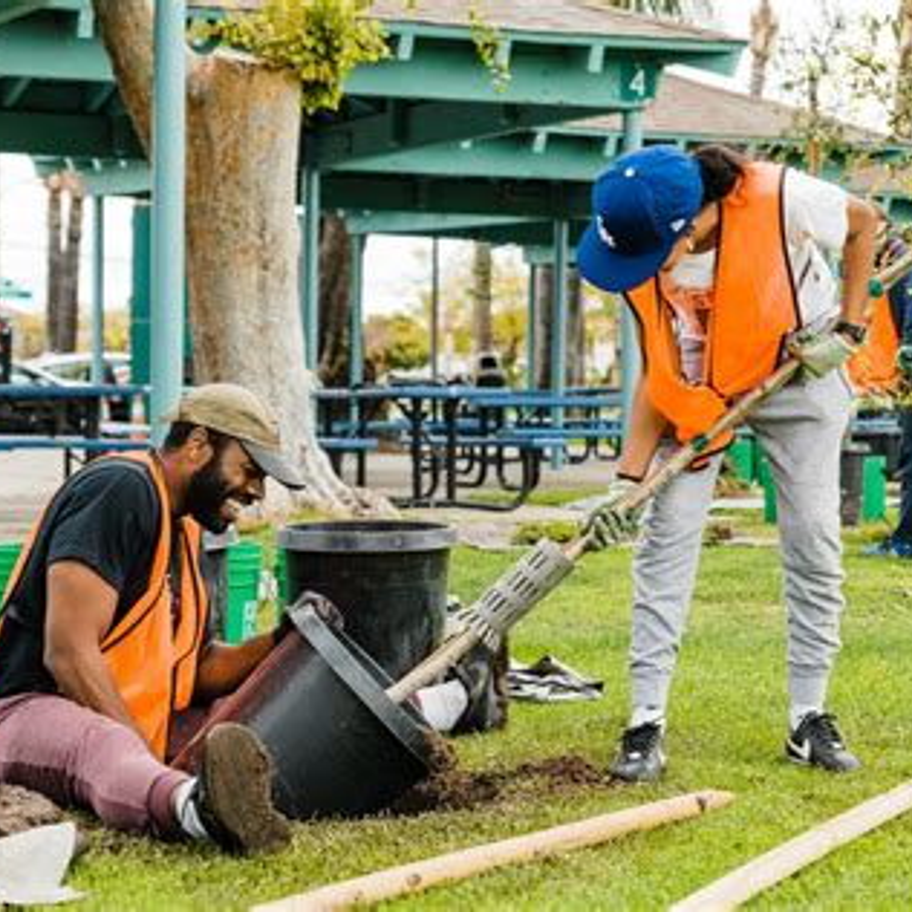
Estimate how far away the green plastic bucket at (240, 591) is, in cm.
766.4
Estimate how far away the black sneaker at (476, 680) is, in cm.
664.5
